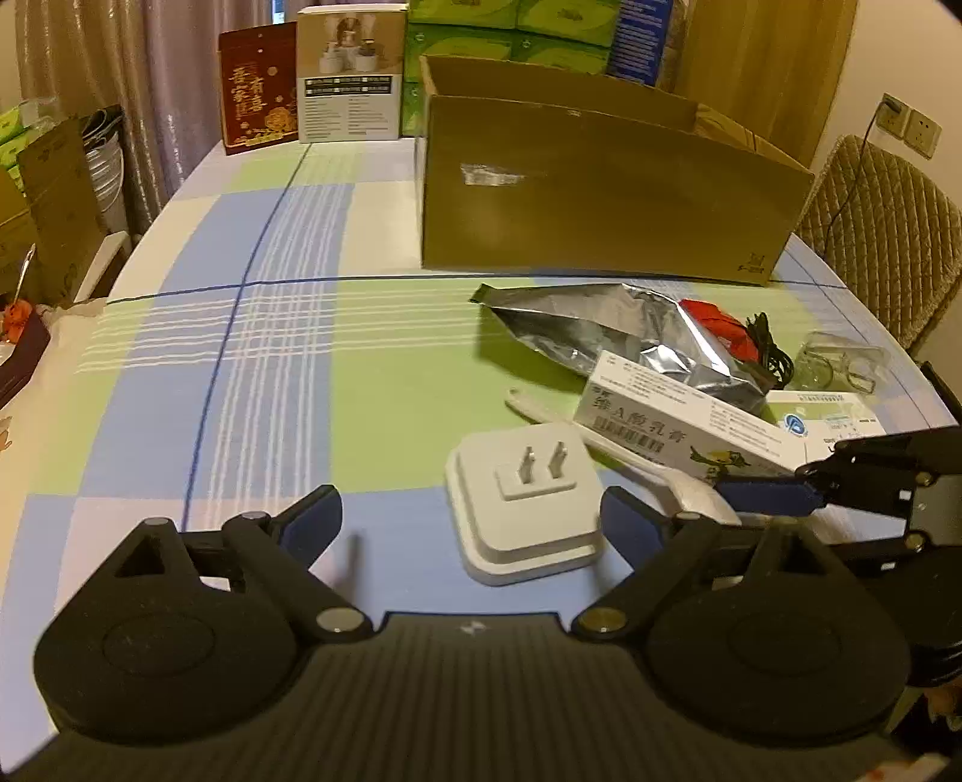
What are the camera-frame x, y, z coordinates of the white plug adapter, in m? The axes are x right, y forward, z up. (0.021, 0.168, -0.041)
